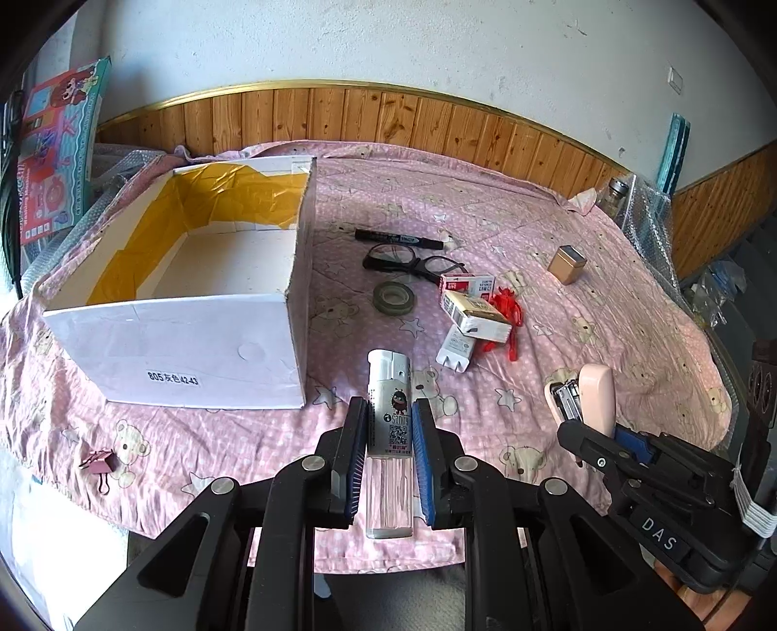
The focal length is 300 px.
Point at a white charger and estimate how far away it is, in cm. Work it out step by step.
Location: (457, 350)
Edge pixels: (442, 342), (471, 356)
Apparent size = sqrt((471 - 442)^2 + (356 - 342)^2) = 32 px
Real size ≈ 3.1 cm
Depth = focal length * real size / apparent size = 300 * 3.1 / 32 = 29.1 cm
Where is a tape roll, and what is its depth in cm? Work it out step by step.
Location: (395, 296)
Edge pixels: (372, 298), (415, 298)
Apparent size = 415 - 372 = 43 px
Real size ≈ 4.9 cm
Depth = focal length * real size / apparent size = 300 * 4.9 / 43 = 34.2 cm
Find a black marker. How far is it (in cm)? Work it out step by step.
Location: (398, 239)
Edge pixels: (354, 234), (443, 245)
Apparent size = sqrt((443 - 354)^2 + (245 - 234)^2) = 90 px
Real size ≈ 13.4 cm
Depth = focal length * real size / apparent size = 300 * 13.4 / 90 = 44.7 cm
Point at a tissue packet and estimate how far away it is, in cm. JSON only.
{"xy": [479, 316], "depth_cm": 27.3}
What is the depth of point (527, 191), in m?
0.751
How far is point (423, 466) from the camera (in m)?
0.083
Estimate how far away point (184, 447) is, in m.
0.187
